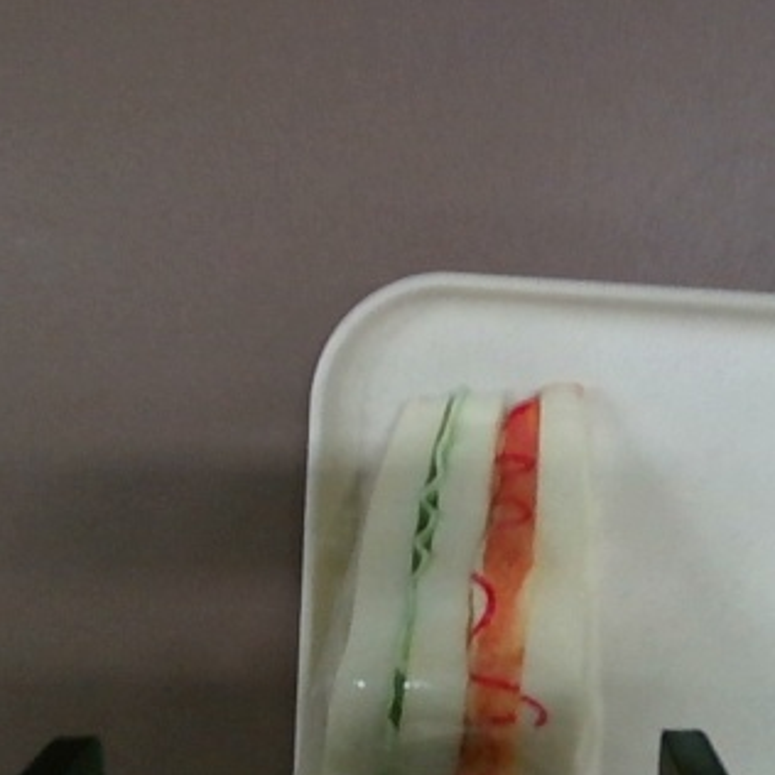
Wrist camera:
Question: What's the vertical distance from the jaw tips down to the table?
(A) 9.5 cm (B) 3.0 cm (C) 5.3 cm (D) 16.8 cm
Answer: A

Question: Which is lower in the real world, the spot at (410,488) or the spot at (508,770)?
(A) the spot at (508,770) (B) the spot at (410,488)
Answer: B

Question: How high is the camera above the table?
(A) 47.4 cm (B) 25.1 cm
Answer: B

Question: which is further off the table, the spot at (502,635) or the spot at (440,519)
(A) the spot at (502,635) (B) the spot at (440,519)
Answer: A

